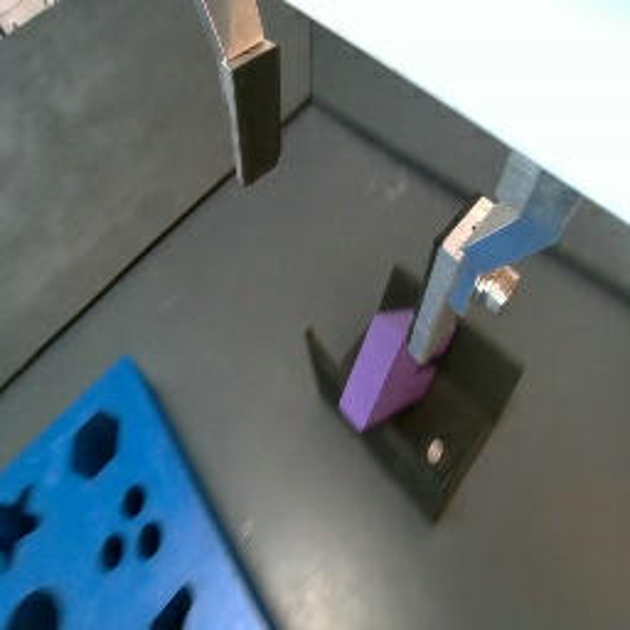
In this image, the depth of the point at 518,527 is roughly 27 cm.
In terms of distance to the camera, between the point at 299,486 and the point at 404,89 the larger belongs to the point at 404,89.
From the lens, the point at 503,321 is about 34 cm away.
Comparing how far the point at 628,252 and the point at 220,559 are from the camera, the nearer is the point at 220,559.
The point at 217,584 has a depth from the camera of 24 cm.
